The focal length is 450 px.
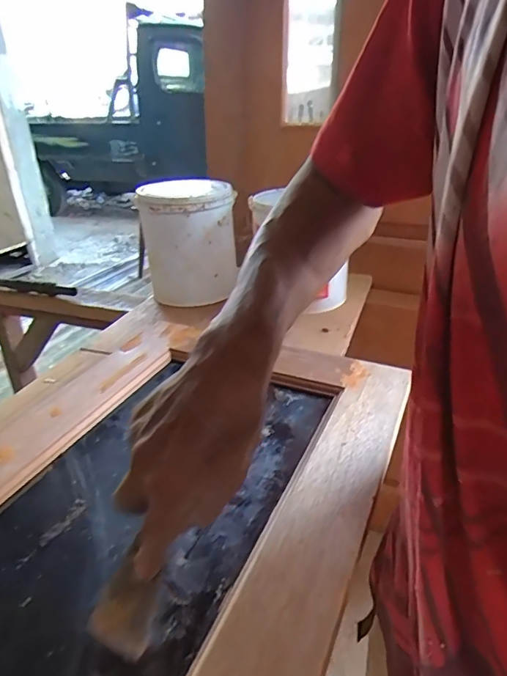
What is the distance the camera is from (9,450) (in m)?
0.46

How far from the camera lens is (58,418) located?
0.51 m

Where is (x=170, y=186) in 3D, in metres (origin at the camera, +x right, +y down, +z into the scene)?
(-0.162, -0.295, 0.869)

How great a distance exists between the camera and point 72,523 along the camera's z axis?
40.3 centimetres

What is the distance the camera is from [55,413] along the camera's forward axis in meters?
0.52

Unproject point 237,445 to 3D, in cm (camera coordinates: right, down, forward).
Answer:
(-1.0, 6.9, 28.6)

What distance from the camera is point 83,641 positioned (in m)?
0.31

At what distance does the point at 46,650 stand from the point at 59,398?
287mm

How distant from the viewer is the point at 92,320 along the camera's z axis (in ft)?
3.23

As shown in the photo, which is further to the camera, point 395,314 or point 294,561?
point 395,314

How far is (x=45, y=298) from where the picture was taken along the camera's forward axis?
3.339ft

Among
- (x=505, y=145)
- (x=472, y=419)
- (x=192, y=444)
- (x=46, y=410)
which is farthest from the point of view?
(x=46, y=410)

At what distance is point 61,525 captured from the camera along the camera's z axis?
401 mm

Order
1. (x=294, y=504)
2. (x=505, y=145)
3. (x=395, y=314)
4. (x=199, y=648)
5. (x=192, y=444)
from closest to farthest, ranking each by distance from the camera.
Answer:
(x=505, y=145), (x=192, y=444), (x=199, y=648), (x=294, y=504), (x=395, y=314)

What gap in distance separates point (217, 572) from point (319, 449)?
0.513 ft

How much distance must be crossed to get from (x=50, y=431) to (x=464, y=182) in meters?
0.46

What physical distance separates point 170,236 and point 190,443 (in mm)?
588

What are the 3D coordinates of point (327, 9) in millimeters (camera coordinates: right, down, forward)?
(367, -1635, 2225)

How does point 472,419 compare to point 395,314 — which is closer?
point 472,419

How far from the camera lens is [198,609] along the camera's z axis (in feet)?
1.08

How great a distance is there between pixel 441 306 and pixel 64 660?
0.33 m

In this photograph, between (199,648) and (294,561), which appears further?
(294,561)

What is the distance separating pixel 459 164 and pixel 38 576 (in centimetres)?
41.3
